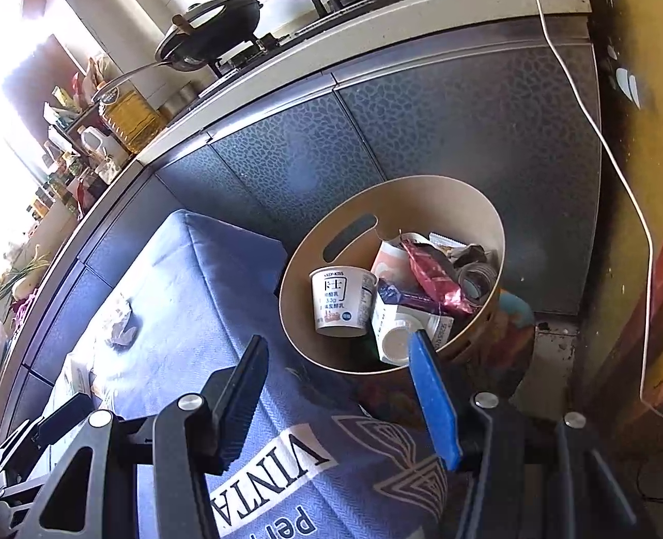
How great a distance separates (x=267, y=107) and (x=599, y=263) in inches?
25.73

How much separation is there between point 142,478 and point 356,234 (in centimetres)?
36.1

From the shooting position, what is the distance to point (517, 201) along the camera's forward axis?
433mm

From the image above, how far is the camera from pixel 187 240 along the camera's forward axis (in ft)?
1.365

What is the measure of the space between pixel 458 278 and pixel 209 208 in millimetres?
873

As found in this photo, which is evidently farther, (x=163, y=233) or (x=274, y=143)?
(x=274, y=143)

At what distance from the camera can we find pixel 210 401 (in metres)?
0.083

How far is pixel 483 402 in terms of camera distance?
0.074m

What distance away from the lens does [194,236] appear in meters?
0.425

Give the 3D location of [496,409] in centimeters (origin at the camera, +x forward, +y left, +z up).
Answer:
(7.1, -4.4, -3.8)

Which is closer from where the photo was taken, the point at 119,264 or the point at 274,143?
the point at 274,143

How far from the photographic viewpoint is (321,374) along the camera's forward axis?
0.267 metres

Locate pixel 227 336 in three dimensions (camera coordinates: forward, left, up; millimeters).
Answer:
(247, 85, -55)

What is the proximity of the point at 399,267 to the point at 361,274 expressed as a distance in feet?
0.160

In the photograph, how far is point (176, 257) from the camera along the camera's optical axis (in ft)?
1.280

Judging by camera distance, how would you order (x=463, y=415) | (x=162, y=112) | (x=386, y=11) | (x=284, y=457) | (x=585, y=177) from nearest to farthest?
(x=463, y=415)
(x=284, y=457)
(x=386, y=11)
(x=585, y=177)
(x=162, y=112)

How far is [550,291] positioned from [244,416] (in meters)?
0.682

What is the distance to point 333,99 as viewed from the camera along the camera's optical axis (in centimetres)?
43.5

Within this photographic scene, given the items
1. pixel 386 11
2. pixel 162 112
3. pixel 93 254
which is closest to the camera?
pixel 386 11

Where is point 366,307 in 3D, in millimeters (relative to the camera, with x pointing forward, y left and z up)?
(302, -33, -37)

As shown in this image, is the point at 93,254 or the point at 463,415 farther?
the point at 93,254

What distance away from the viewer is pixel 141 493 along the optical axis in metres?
0.205

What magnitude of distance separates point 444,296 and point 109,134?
1334 mm
